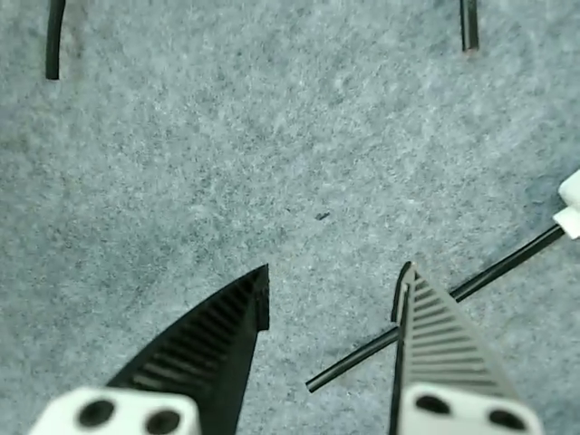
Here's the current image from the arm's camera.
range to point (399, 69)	14.8 cm
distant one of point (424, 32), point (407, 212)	Point (407, 212)
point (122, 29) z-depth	14.9 cm
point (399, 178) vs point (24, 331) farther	Point (24, 331)
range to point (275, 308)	19.0 cm
